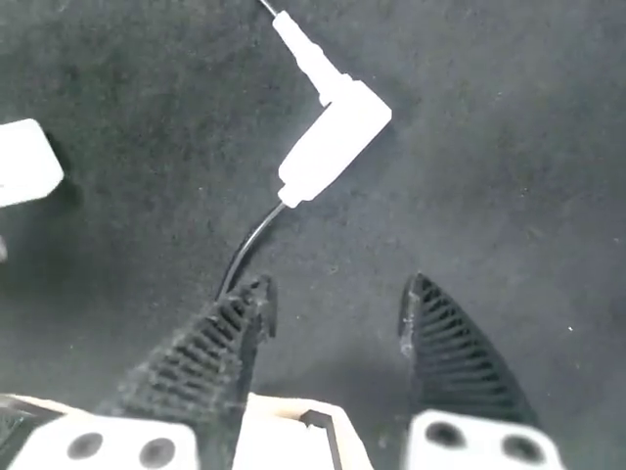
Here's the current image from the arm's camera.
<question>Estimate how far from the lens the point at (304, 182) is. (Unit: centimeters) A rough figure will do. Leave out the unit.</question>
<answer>18</answer>
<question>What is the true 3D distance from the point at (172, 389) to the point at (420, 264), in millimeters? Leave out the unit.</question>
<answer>152</answer>
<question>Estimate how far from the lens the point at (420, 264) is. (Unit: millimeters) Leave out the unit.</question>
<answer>213</answer>
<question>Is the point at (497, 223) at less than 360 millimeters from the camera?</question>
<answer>yes</answer>
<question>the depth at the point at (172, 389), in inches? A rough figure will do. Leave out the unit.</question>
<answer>3</answer>
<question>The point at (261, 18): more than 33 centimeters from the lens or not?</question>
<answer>no</answer>
